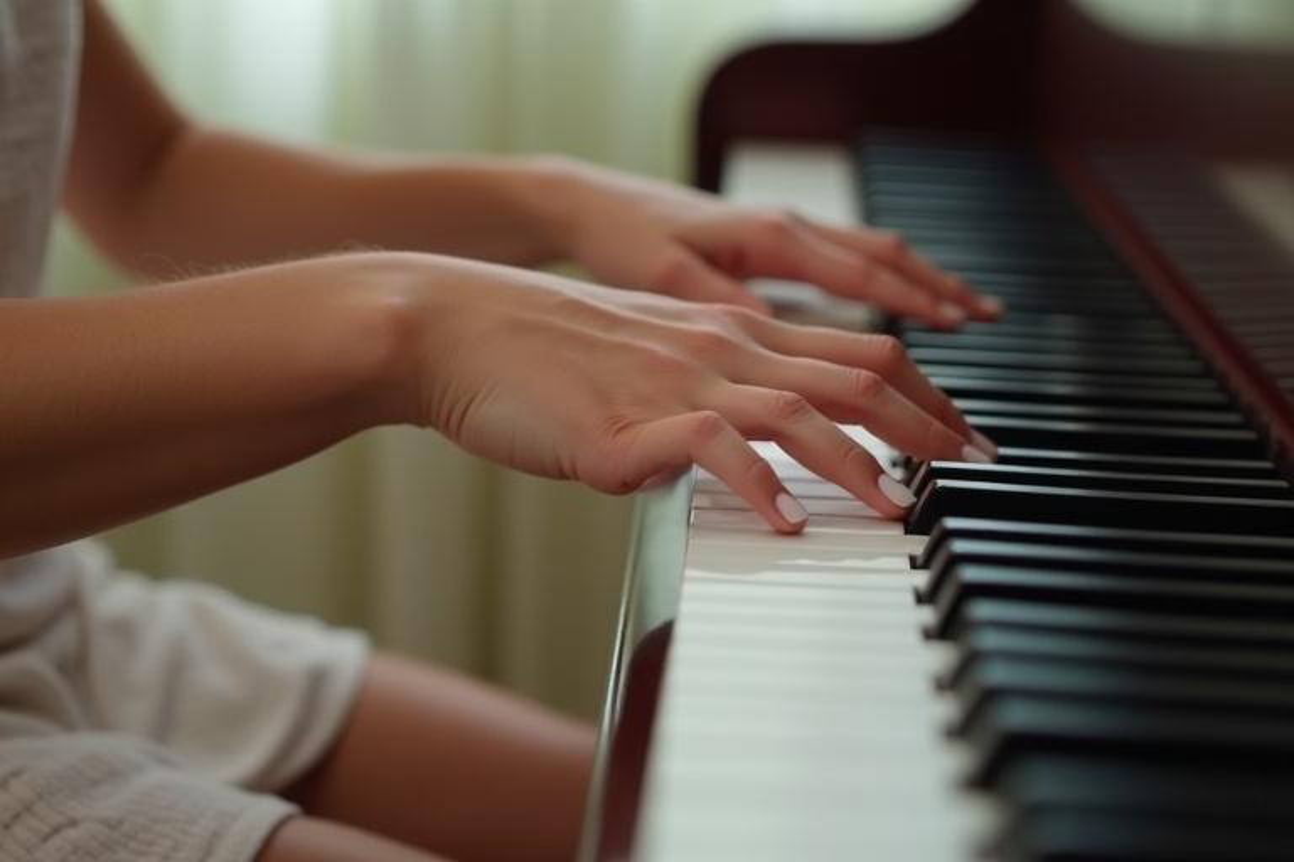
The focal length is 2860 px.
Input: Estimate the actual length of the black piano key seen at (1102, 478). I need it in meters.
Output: 0.09
